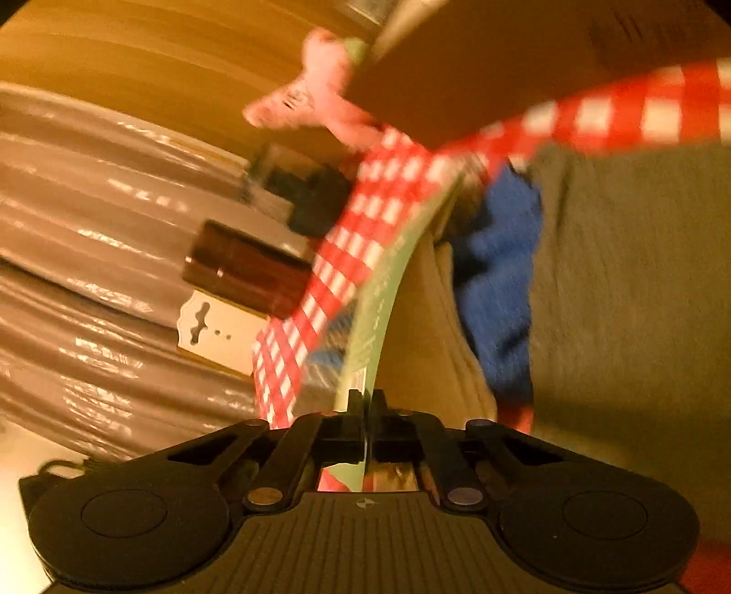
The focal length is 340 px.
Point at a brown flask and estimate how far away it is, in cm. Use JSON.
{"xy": [229, 265], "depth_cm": 48.3}
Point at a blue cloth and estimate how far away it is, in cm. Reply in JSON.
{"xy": [493, 258], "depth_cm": 18.1}
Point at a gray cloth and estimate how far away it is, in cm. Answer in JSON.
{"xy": [630, 289], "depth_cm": 10.9}
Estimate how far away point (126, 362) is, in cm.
137.8
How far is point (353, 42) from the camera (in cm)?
41.3
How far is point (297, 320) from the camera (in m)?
0.53
